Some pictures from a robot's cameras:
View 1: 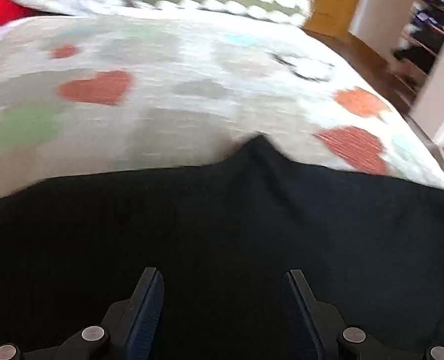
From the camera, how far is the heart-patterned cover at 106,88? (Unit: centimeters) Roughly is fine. About 33 centimetres.
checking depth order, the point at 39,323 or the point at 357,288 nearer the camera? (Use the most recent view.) The point at 39,323.
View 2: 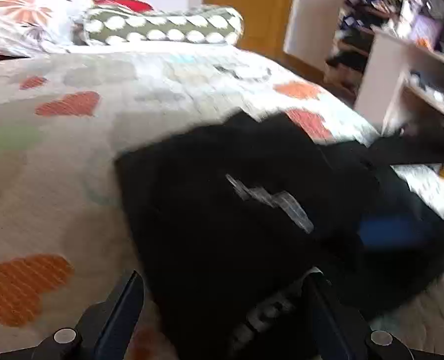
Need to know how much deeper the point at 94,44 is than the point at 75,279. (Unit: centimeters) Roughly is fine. My estimate is 49 centimetres.
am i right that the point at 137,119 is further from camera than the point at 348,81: no
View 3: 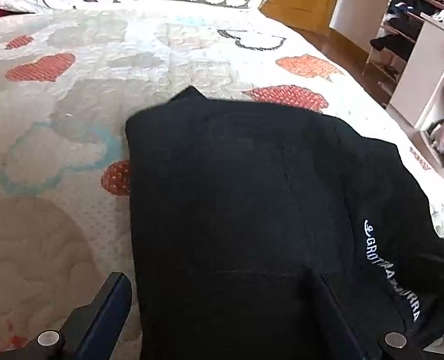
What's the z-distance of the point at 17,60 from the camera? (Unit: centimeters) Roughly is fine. Maybe 33 centimetres.
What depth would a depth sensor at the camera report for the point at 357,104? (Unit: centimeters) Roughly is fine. 36 centimetres or so.
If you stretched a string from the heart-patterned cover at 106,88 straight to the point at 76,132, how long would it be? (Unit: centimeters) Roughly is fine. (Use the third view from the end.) Roughly 9 centimetres.
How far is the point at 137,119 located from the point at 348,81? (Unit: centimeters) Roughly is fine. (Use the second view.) About 227 centimetres apart.
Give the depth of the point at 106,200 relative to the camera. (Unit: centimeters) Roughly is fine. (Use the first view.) Somewhere near 19 centimetres.
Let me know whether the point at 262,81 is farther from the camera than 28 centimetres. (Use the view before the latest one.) yes
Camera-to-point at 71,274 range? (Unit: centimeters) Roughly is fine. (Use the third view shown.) It's roughly 14 centimetres from the lens.
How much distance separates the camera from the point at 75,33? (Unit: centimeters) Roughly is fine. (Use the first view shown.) Roughly 43 centimetres from the viewpoint.
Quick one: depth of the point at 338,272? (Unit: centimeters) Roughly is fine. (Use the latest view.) Estimated at 13 centimetres.
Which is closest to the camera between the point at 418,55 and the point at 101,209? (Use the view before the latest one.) The closer one is the point at 101,209.
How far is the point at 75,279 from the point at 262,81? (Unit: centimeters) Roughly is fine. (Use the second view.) I'd say 45 centimetres.
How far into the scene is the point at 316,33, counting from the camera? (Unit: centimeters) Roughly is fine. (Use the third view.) Maybe 289 centimetres.
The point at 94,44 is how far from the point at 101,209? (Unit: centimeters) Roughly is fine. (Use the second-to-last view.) It's about 60 centimetres.
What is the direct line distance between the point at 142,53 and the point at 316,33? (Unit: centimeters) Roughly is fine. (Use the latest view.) They're about 309 centimetres apart.
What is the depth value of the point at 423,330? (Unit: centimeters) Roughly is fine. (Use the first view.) That's 17 centimetres.
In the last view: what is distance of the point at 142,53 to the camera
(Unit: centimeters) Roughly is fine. Roughly 37 centimetres from the viewpoint.
